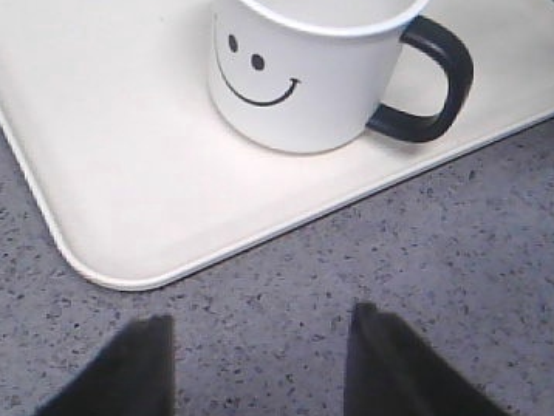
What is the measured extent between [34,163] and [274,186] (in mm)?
109

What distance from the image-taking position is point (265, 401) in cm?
29.9

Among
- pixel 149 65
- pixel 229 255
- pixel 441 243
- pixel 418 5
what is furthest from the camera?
pixel 149 65

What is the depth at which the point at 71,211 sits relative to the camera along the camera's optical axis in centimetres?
32.9

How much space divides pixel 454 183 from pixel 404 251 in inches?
1.93

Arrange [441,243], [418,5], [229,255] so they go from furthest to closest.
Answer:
[441,243] → [229,255] → [418,5]

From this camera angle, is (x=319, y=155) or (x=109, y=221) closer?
(x=109, y=221)

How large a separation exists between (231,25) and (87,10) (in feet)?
0.393

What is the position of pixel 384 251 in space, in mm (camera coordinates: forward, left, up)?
(343, -48, -19)

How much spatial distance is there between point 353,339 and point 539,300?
0.811 ft

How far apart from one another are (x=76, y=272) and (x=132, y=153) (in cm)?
6.4

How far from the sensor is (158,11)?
1.314 ft

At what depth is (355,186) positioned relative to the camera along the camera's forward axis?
0.356 m

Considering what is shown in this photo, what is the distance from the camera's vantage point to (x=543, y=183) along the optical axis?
1.235 feet

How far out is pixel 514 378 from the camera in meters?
0.319

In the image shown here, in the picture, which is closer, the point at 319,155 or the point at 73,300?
the point at 73,300

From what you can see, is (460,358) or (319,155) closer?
(460,358)

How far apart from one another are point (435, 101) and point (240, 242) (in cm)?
13.9

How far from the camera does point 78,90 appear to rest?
1.197 ft

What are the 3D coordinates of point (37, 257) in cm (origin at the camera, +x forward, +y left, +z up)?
(31.7, 10.0, -2.1)

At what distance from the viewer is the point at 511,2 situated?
442mm

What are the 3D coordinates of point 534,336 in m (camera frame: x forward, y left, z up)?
(0.331, -0.110, -0.055)

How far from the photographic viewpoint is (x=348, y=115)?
1.117 feet
